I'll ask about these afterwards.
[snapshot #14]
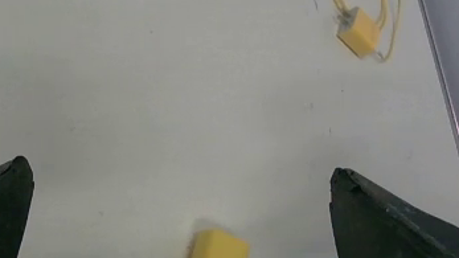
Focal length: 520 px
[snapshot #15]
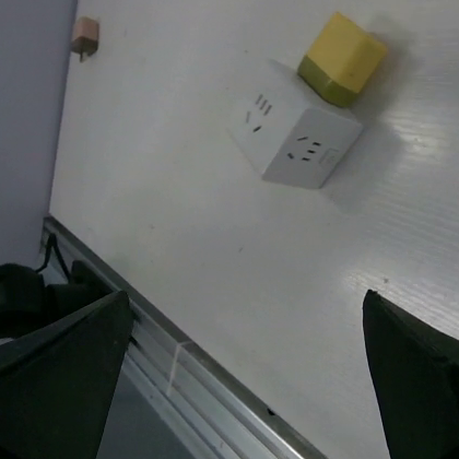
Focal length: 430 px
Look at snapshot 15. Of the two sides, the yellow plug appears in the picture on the right.
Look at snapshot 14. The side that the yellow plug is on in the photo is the right.
